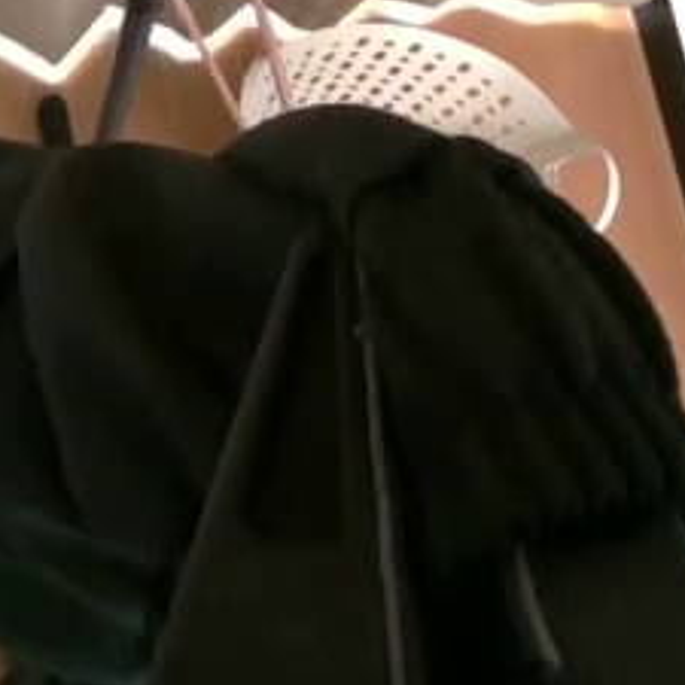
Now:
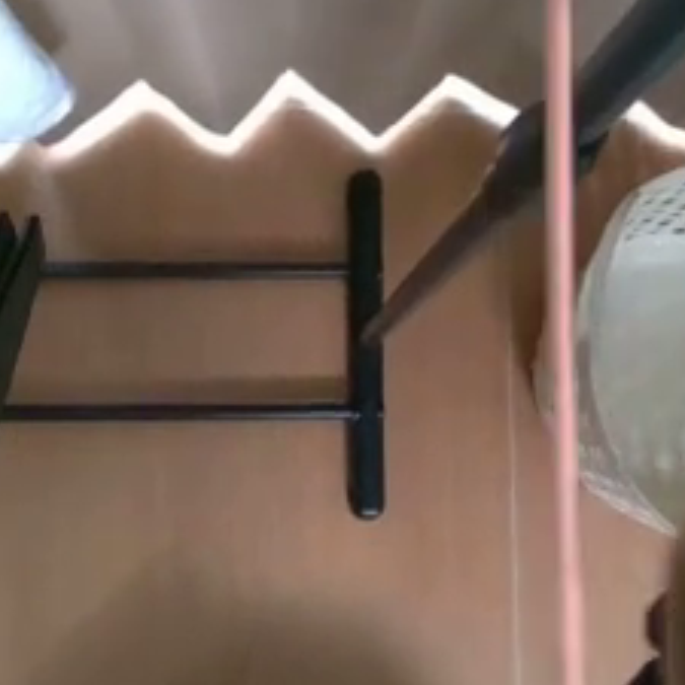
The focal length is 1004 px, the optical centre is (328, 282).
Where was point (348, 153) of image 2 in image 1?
[33, 85]
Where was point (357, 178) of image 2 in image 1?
[44, 104]
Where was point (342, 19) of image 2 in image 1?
out of view
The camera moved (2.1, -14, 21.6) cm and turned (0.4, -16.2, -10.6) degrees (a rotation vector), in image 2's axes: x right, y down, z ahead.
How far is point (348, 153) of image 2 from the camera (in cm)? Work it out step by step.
Match in image 1: (33, 85)
Lens distortion: small
Corrected for the turn = (33, 85) rotated by (-0.4, 16.2, 10.6) degrees = (362, 76)
Disparity in y = 76 - 153 = -77 px
Pixels from centre = 76 - 282 = -206 px
Depth = (focal length * move down - pixels from centre * move ahead) / disparity = (1004 * (-14) - (-206) * 21.6) / (-77) = (-14056 - (-4449.6)) / (-77) = -9606.4 / (-77) = 124.8 cm
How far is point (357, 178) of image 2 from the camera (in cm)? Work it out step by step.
Match in image 1: (44, 104)
Lens distortion: small
Corrected for the turn = (44, 104) rotated by (-0.4, 16.2, 10.6) degrees = (369, 95)
Disparity in y = 95 - 178 = -83 px
Pixels from centre = 95 - 282 = -187 px
Depth = (focal length * move down - pixels from centre * move ahead) / disparity = (1004 * (-14) - (-187) * 21.6) / (-83) = (-14056 - (-4039.2)) / (-83) = -10016.8 / (-83) = 120.7 cm
